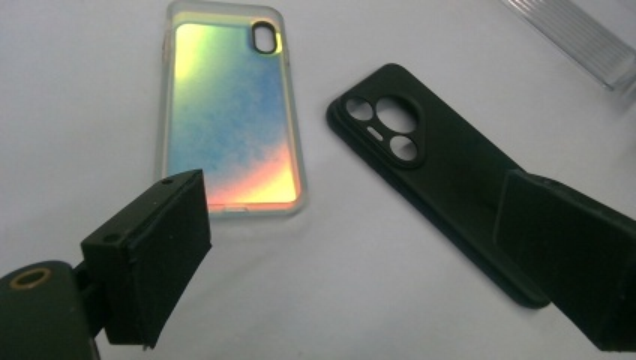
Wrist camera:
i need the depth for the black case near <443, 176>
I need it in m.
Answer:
0.192 m
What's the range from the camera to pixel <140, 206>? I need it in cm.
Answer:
7.6 cm
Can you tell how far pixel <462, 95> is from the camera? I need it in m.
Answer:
0.245 m
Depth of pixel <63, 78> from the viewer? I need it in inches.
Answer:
6.9 in
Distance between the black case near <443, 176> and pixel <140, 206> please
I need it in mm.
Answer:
164 mm
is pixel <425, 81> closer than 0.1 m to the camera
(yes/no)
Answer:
no
